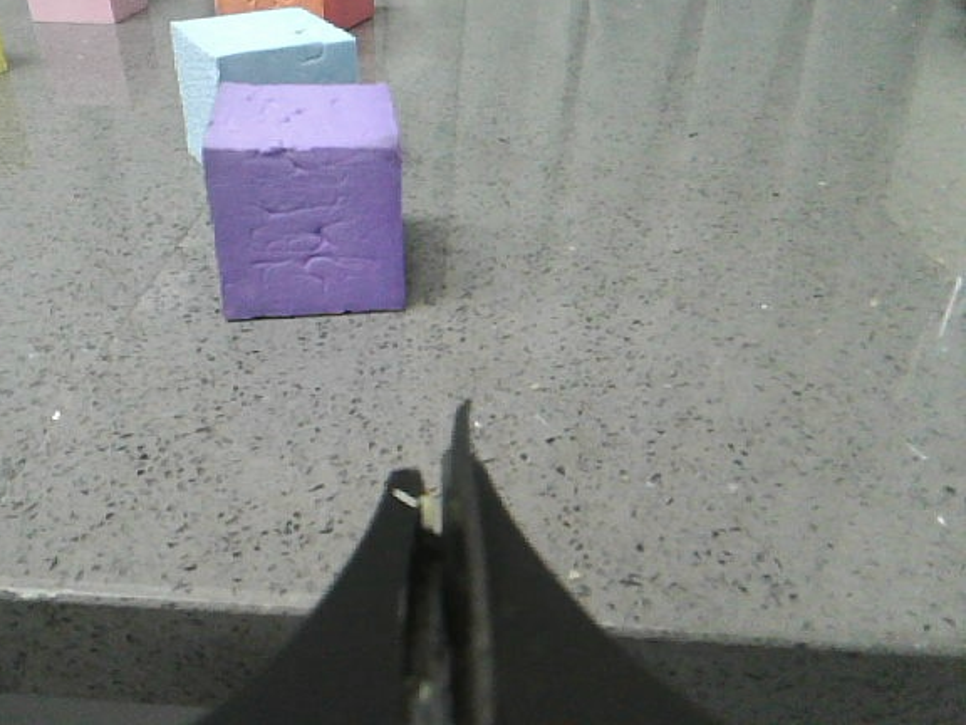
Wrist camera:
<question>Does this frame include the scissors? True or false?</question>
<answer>False.</answer>
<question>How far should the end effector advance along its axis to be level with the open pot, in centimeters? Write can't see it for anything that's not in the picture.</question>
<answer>can't see it</answer>
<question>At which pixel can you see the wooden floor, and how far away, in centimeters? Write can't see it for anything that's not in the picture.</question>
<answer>can't see it</answer>
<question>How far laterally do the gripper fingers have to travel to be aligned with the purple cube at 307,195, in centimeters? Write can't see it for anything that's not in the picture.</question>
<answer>Roughly 3.9 cm left.</answer>
